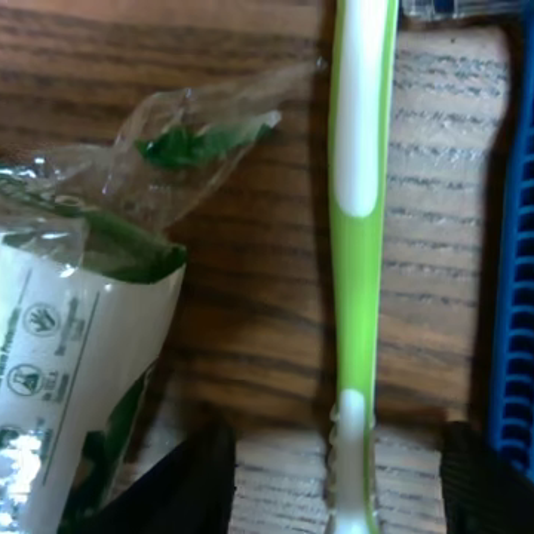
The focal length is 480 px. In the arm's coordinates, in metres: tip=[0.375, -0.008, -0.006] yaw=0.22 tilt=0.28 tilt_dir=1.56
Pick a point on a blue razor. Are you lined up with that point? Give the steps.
Blue razor: at (528, 282)
Going straight down, the gripper lands at: (336, 439)
Error right in the image ≈ 0.034 m
Error up in the image ≈ 0.033 m
Image right, in the arm's axes = (cos(yaw), sin(yaw)) = (cos(0.22), sin(0.22)) = (0.976, 0.218)
Image up, in the arm's axes = (-sin(yaw), cos(yaw)) = (-0.218, 0.976)
Move = error right × image right + error up × image up = 0.034 × (0.976, 0.218) + 0.033 × (-0.218, 0.976) = (0.026, 0.040) m
Target = tip + move = (0.375, -0.008) + (0.026, 0.040) = (0.401, 0.032) m
Distance to move = √(0.026² + 0.040²) = 0.048 m
Lined up (within 0.02 m)? 0.048 ≥ 0.02, so no
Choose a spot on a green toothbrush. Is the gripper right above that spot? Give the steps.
Green toothbrush: at (358, 195)
Going straight down, the gripper lands at: (336, 439)
Error right in the image ≈ 0.003 m
Error up in the image ≈ 0.049 m
Image right, in the arm's axes = (cos(yaw), sin(yaw)) = (cos(0.22), sin(0.22)) = (0.976, 0.218)
Image up, in the arm's axes = (-sin(yaw), cos(yaw)) = (-0.218, 0.976)
Move = error right × image right + error up × image up = 0.003 × (0.976, 0.218) + 0.049 × (-0.218, 0.976) = (-0.008, 0.048) m
Target = tip + move = (0.375, -0.008) + (-0.008, 0.048) = (0.367, 0.040) m
Distance to move = √((-0.008)² + 0.048²) = 0.049 m
Lined up (within 0.02 m)? 0.049 ≥ 0.02, so no
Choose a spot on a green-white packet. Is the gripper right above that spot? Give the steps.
Green-white packet: at (6, 356)
Going straight down, the gripper lands at: (336, 439)
Error right in the image ≈ -0.045 m
Error up in the image ≈ 0.028 m
Image right, in the arm's axes = (cos(yaw), sin(yaw)) = (cos(0.22), sin(0.22)) = (0.976, 0.218)
Image up, in the arm's axes = (-sin(yaw), cos(yaw)) = (-0.218, 0.976)
Move = error right × image right + error up × image up = -0.045 × (0.976, 0.218) + 0.028 × (-0.218, 0.976) = (-0.050, 0.018) m
Target = tip + move = (0.375, -0.008) + (-0.050, 0.018) = (0.325, 0.010) m
Distance to move = √((-0.050)² + 0.018²) = 0.053 m
Lined up (within 0.02 m)? 0.053 ≥ 0.02, so no
